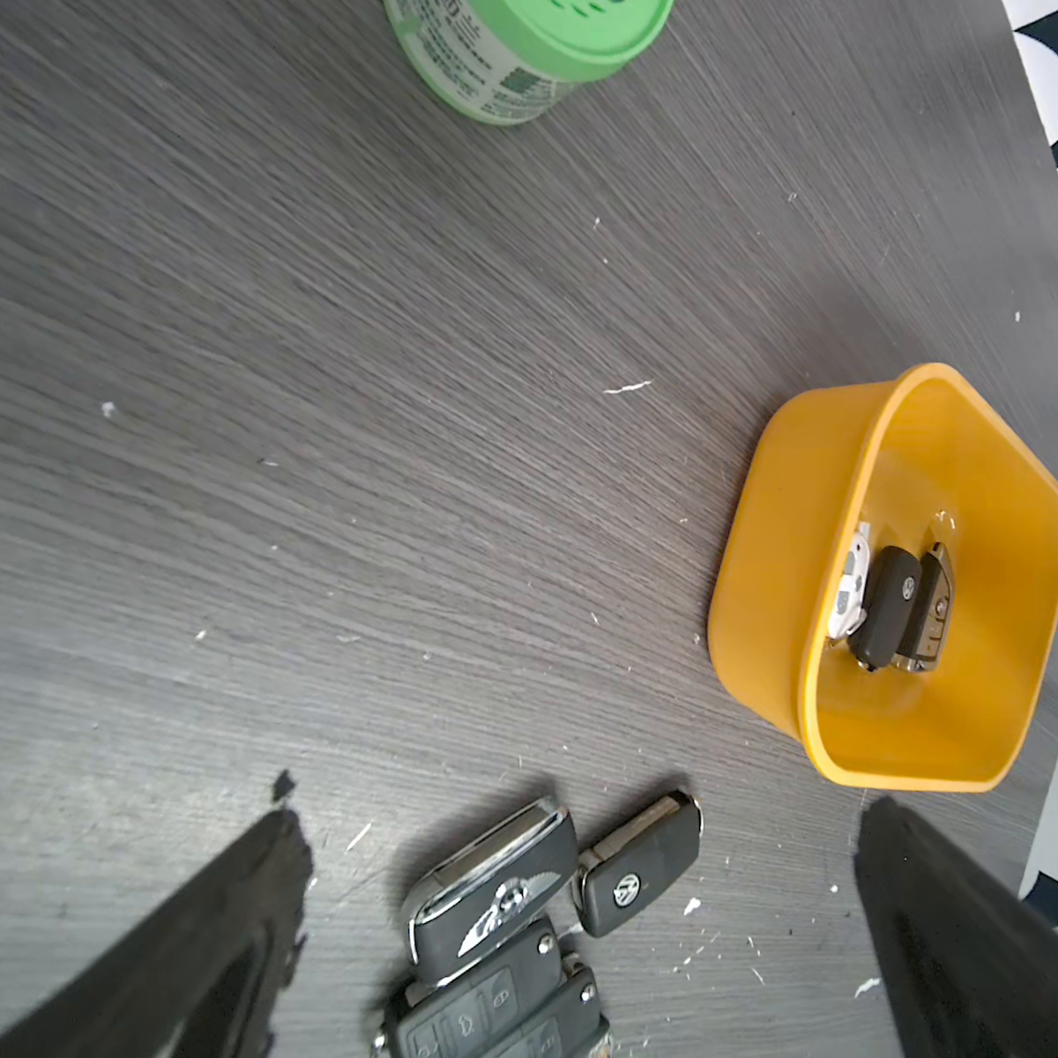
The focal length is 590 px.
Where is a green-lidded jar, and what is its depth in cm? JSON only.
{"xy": [501, 56], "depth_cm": 15.0}
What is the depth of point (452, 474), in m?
0.194
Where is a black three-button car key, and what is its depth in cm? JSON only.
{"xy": [647, 853], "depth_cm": 24.5}
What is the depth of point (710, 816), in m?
0.292
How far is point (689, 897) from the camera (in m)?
0.291
